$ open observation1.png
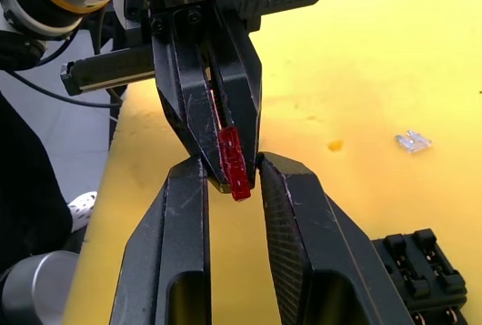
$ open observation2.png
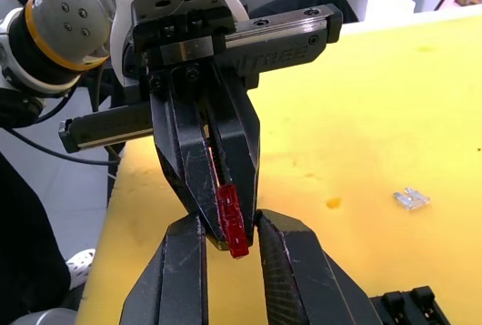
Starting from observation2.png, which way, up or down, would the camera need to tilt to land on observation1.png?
Down.
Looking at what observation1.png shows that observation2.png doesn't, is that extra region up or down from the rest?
Down.
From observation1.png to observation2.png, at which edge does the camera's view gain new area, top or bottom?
Top.
